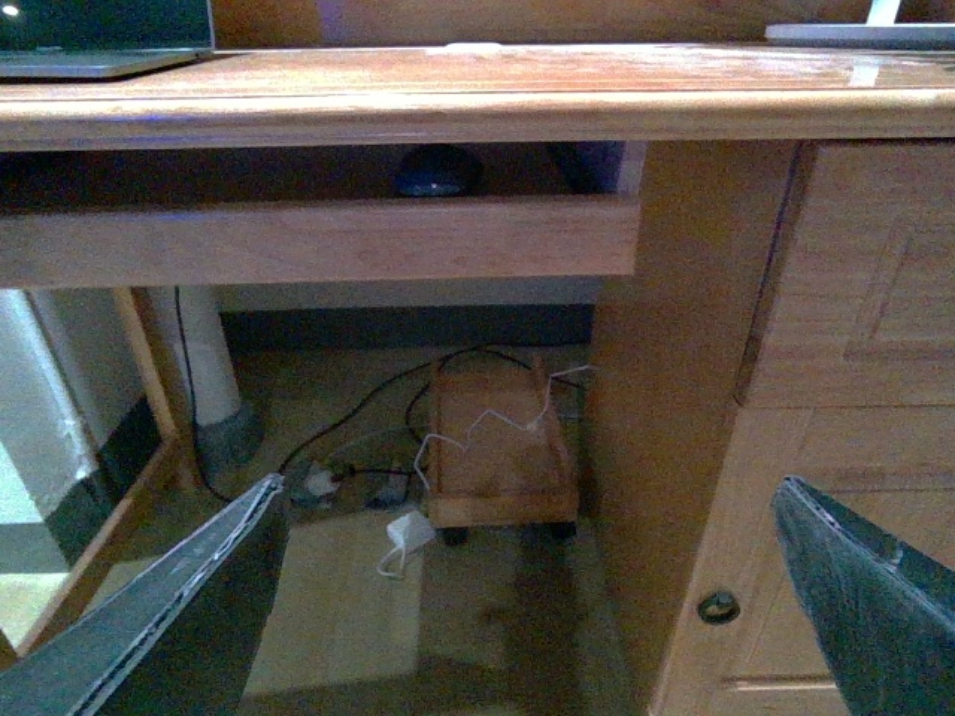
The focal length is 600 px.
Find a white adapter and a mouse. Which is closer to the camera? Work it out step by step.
White adapter: at (406, 533), depth ~ 113.2 cm
Mouse: at (437, 172), depth ~ 36.4 cm
Comparison: 36.4 < 113.2
Answer: mouse
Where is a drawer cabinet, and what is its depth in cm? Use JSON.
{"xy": [866, 299], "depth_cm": 40.8}
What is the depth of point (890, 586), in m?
0.076
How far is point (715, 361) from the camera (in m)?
0.513
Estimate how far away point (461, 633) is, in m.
0.949
